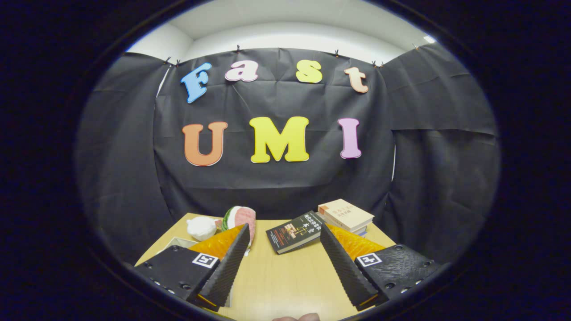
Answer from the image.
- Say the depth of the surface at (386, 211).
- ~94.2 centimeters
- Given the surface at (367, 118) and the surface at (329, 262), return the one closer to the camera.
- the surface at (329, 262)
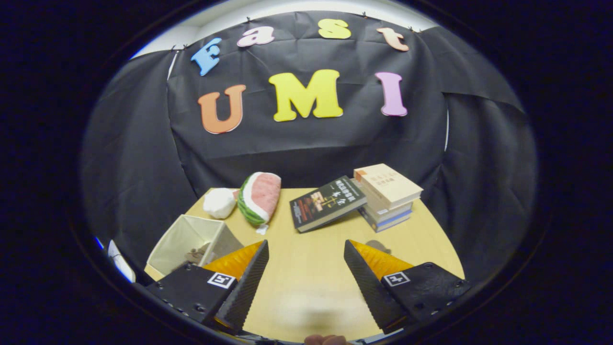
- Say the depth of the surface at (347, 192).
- ~52.8 centimeters
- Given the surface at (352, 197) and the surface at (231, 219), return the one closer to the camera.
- the surface at (352, 197)
